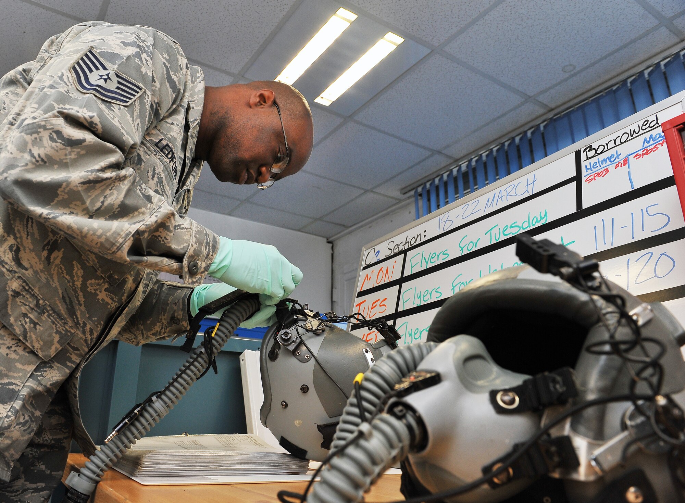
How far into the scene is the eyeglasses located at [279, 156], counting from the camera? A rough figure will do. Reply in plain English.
The eyeglasses located at [279, 156] has a depth from the camera of 1080 mm.
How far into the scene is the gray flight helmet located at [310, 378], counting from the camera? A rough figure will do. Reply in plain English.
The gray flight helmet located at [310, 378] has a depth from the camera of 869 mm.
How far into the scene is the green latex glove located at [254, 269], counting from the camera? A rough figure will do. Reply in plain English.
The green latex glove located at [254, 269] has a depth from the camera of 862 mm.
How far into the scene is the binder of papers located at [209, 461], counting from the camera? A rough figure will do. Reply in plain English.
The binder of papers located at [209, 461] has a depth from the camera of 798 mm.
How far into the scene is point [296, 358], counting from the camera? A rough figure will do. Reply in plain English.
Point [296, 358] has a depth from the camera of 888 mm.
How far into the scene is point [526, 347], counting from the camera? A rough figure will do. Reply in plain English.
Point [526, 347] has a depth from the camera of 534 mm.
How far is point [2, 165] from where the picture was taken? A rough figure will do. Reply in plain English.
Point [2, 165] has a depth from the camera of 654 mm.
